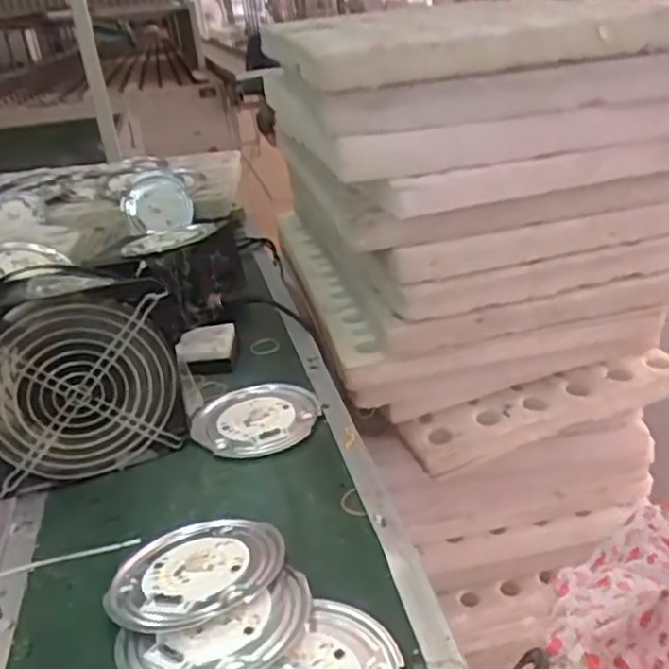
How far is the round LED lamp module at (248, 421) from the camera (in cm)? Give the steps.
Edge pixels: (190, 436), (321, 407)
Actual size ≈ 11.3 cm
Apparent size = √((321 − 190)² + (436 − 407)²) = 134 px
Focal length ≈ 690 px
Depth = focal length × actual size ÷ apparent size = 690 × 11.3 ÷ 134 = 58.2 cm
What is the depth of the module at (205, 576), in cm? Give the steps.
Edge pixels: (108, 616), (279, 531)
Actual size ≈ 11.7 cm
Apparent size = √((279 − 108)² + (616 − 531)²) = 191 px
Depth = focal length × actual size ÷ apparent size = 690 × 11.7 ÷ 191 = 42.3 cm
